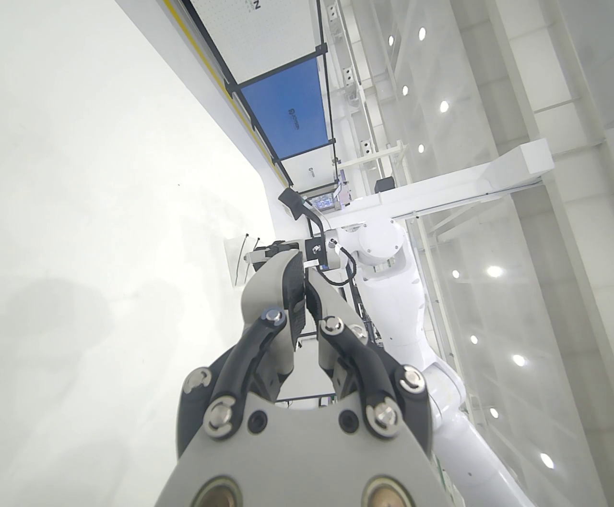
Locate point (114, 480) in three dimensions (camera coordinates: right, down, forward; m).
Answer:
(-0.148, 0.169, 0.160)

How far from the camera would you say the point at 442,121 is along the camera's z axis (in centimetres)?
333.9

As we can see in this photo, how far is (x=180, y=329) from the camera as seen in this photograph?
270 millimetres

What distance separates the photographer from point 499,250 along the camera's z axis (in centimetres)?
302.4

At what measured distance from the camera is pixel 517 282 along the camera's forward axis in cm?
283.5

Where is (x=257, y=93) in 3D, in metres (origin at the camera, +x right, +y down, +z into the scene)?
(-0.378, -1.507, 1.896)

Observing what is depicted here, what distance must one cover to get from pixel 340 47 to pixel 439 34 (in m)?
2.156

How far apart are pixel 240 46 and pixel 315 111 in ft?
3.115

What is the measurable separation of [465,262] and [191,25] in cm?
452.6

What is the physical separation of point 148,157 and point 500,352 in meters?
4.808

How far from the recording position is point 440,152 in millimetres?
3556

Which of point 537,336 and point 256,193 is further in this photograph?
point 537,336

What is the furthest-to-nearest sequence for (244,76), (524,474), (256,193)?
(524,474), (244,76), (256,193)

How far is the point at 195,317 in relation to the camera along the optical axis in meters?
0.302

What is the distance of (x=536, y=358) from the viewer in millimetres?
2753

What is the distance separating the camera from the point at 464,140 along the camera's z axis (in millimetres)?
3020

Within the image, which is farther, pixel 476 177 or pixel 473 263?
pixel 473 263

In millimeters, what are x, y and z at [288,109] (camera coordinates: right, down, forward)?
(-118, -1534, 2129)

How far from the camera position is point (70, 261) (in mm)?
170

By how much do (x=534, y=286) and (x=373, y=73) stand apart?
4.839 meters

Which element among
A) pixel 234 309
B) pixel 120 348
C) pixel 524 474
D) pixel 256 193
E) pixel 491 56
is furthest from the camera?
pixel 524 474

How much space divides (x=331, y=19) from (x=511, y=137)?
408.6cm

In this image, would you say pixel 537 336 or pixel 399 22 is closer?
pixel 537 336
